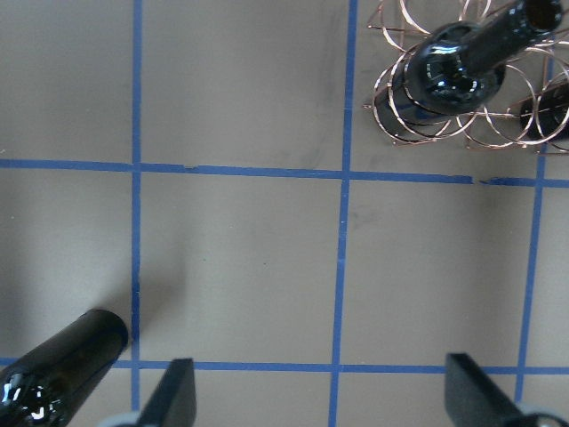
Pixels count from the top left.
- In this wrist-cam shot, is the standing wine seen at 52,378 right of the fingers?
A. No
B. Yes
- A
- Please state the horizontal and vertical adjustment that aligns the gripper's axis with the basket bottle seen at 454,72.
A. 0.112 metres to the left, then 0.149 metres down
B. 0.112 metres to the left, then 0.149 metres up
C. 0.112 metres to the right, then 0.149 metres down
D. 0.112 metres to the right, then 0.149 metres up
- D
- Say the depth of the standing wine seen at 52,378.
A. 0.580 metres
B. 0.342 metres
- B
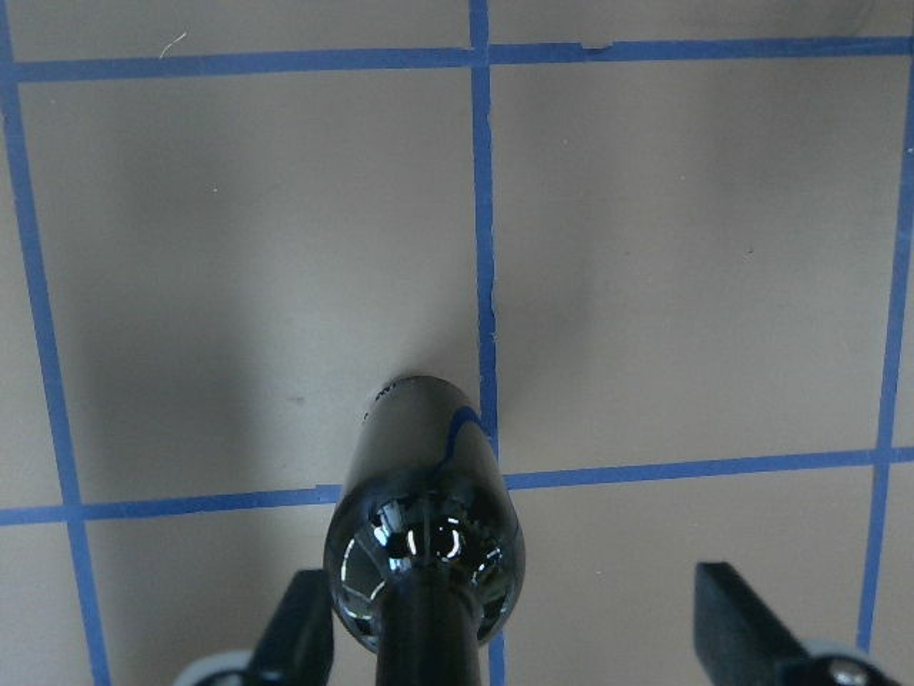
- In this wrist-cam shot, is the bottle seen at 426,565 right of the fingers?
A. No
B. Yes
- A
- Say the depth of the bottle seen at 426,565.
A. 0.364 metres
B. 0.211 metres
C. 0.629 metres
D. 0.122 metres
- B
